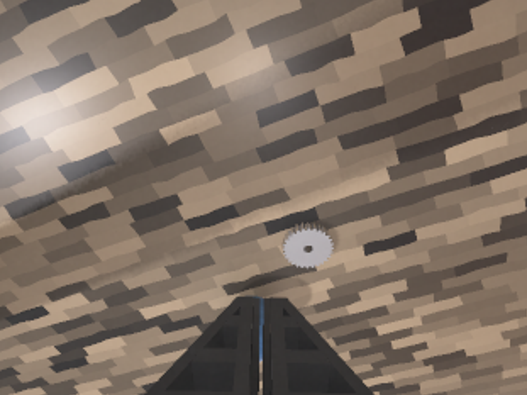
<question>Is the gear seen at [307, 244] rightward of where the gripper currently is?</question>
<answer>Yes.</answer>
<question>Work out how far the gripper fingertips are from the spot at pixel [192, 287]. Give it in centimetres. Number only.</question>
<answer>27.0</answer>
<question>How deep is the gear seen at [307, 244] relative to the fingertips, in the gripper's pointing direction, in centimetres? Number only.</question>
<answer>18.3</answer>
